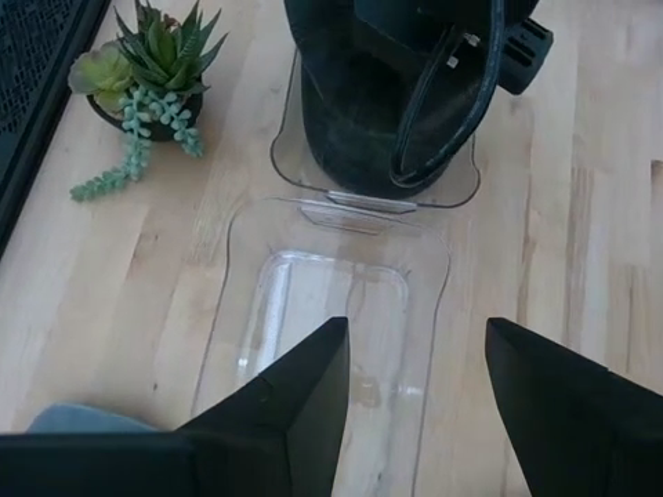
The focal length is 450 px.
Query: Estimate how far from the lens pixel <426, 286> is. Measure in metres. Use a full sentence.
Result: Pixel <426, 286> sits 0.430 metres from the camera.
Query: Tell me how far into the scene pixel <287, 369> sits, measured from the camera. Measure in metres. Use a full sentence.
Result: In this image, the depth of pixel <287, 369> is roughly 0.078 metres.
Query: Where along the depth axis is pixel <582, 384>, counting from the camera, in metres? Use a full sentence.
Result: The range from the camera to pixel <582, 384> is 0.066 metres.
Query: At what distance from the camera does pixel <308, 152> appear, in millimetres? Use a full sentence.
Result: Along the camera's viewing axis, pixel <308, 152> is 467 millimetres out.
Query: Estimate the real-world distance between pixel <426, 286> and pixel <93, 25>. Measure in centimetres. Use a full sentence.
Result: Measured in 3D, the distance from pixel <426, 286> to pixel <93, 25> is 44.5 centimetres.
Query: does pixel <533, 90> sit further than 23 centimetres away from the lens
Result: yes
